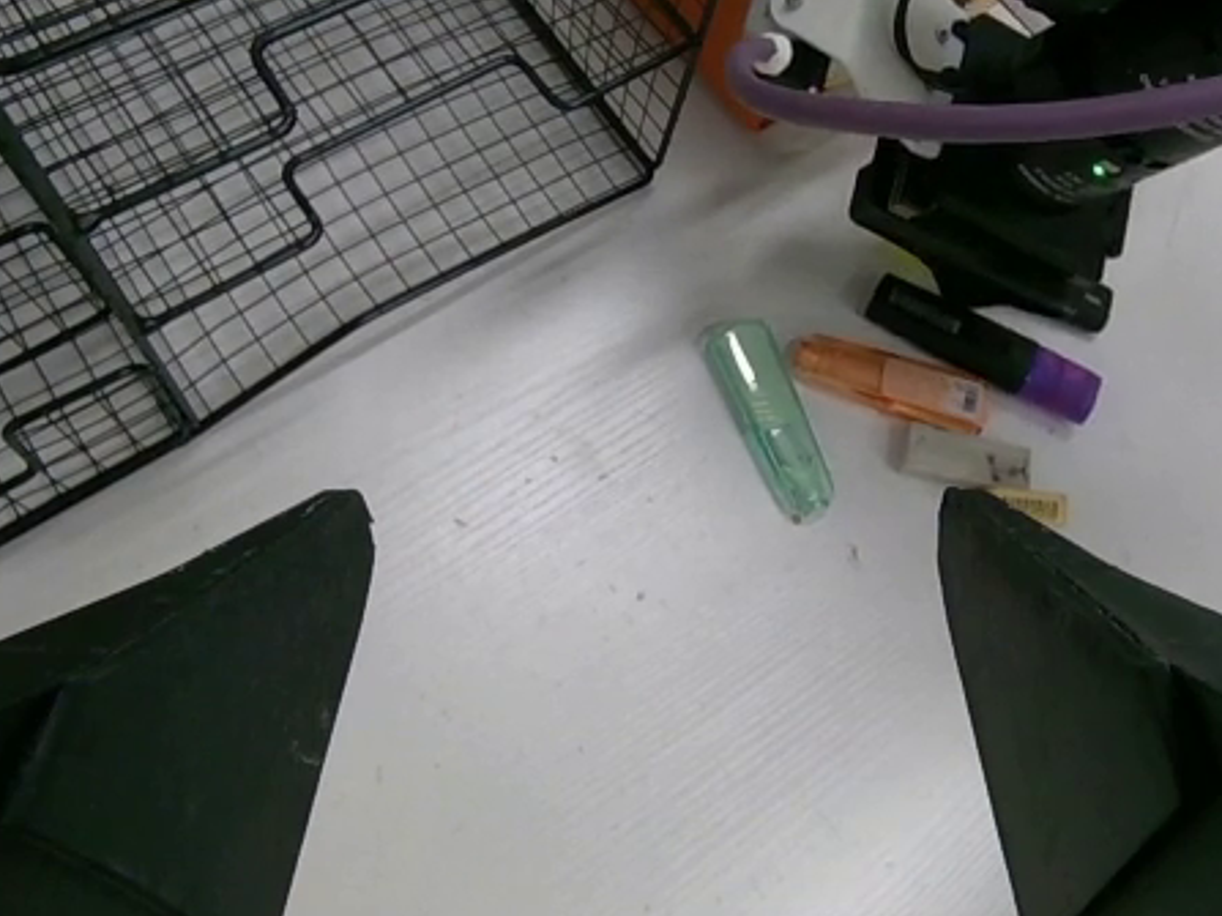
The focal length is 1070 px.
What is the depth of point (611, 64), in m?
0.49
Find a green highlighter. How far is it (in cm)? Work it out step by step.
Pixel: (750, 367)
Opposite edges: (729, 322), (819, 516)
Size in the image = √((819 - 729)² + (516 - 322)²) = 214 px
Physical size ≈ 8.6 cm
Depth = focal length × physical size / size in the image = 1070 × 8.6 / 214 = 43.0 cm
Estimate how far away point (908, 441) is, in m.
0.44
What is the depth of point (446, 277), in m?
0.43
